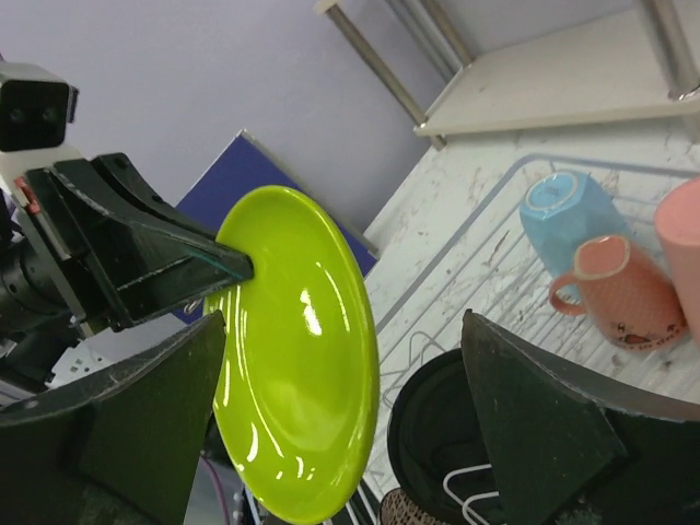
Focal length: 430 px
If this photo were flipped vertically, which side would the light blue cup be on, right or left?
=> right
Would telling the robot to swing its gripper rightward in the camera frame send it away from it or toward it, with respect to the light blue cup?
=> toward it
